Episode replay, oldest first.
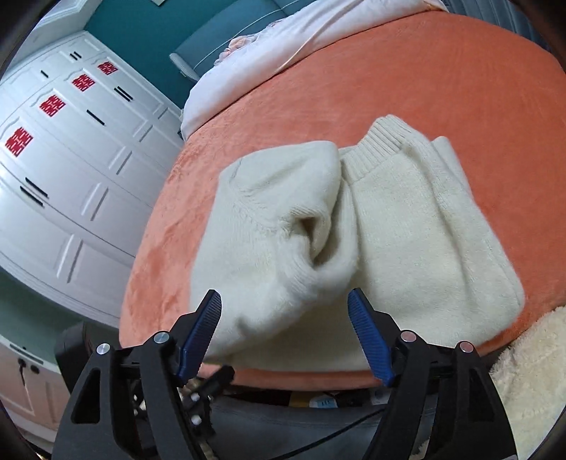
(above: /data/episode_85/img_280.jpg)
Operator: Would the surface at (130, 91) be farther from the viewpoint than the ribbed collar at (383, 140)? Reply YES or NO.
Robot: YES
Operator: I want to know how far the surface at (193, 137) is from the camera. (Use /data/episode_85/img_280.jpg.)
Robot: 0.918m
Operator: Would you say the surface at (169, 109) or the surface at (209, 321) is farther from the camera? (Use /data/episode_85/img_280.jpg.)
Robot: the surface at (169, 109)
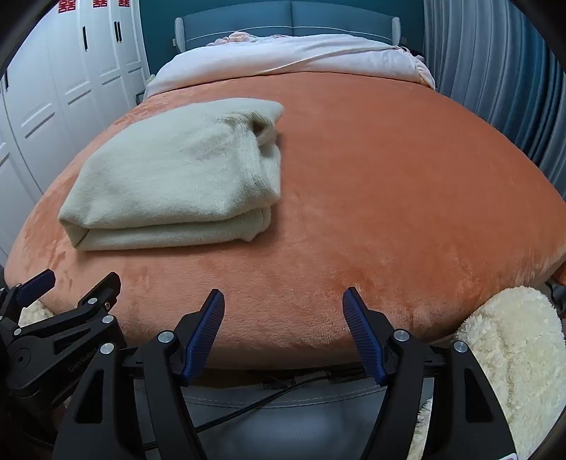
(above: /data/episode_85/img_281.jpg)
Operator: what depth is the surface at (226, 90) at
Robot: 0.602m
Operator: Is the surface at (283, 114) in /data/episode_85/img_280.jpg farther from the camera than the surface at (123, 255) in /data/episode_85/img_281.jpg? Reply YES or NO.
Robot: YES
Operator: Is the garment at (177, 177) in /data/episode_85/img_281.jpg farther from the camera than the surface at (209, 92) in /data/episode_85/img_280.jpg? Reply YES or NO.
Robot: NO
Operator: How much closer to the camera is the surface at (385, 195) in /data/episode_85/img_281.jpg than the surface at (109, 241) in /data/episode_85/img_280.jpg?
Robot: 0.770m
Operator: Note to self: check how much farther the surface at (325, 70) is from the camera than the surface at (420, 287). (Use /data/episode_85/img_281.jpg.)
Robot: 0.695m
